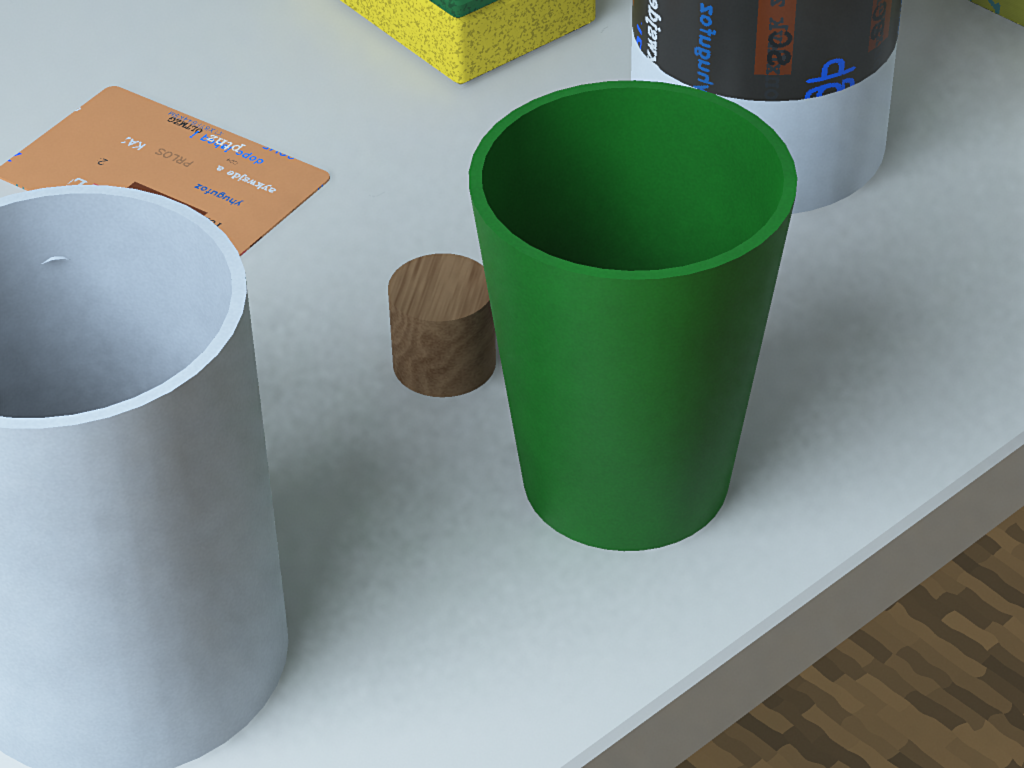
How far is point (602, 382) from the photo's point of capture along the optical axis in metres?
0.539

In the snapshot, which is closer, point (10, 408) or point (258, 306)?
point (10, 408)

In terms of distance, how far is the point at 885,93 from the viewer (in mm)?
679

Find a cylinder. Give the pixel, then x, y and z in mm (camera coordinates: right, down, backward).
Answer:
[441,325], at (-18, -15, -611)

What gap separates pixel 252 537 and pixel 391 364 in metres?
0.128

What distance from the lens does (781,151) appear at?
21.47 inches

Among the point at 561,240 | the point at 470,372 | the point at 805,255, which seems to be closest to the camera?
the point at 561,240

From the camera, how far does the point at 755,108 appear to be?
2.157ft

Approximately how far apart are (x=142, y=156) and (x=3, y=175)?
41 mm

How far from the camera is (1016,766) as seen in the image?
1.309 m

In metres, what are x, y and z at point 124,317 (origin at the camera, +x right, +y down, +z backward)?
(-0.088, -0.015, -0.541)

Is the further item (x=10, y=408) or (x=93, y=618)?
(x=10, y=408)

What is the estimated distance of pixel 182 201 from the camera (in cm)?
69.0

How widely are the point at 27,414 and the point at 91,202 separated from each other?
2.42 inches

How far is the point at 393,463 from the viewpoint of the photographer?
1.999 feet

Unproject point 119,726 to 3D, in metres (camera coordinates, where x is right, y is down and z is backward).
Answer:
(-0.086, 0.075, -0.523)

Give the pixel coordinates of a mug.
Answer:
(130, 486)

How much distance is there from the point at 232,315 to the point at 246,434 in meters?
0.029

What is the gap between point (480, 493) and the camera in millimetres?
601
